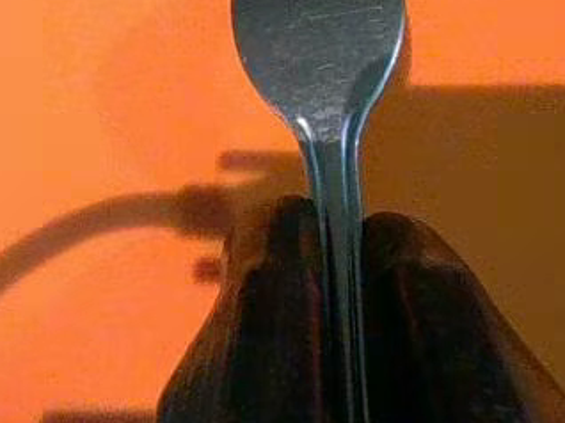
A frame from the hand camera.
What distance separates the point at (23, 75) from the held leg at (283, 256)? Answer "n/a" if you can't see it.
n/a
Quick check: how far is the point at (47, 22) from the point at (306, 361)?
96 mm
